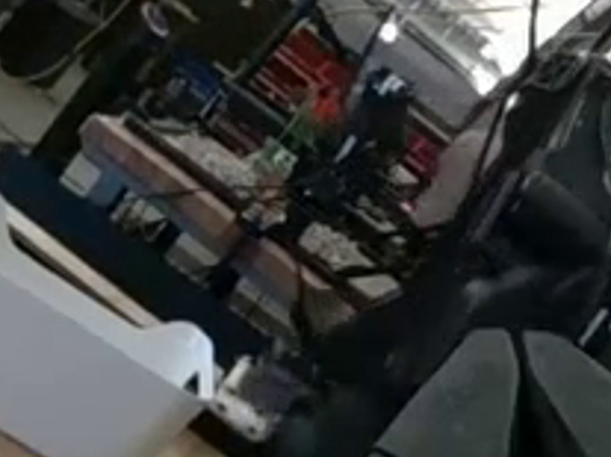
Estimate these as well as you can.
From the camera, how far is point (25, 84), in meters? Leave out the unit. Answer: 5.448
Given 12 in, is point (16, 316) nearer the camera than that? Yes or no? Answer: no
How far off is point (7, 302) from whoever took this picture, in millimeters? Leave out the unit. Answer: 559
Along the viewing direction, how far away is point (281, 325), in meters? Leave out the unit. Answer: 1.879
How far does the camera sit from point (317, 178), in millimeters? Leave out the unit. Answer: 2265
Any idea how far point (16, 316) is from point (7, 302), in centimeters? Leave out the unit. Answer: 1.0
